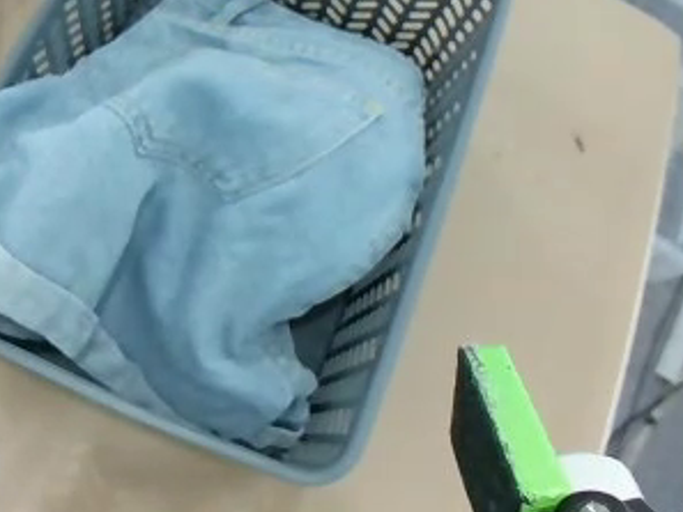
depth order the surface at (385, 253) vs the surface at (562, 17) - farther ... the surface at (562, 17)
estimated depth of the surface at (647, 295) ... 1.579 metres
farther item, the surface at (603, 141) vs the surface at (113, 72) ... the surface at (603, 141)
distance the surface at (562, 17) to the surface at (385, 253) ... 0.302 metres
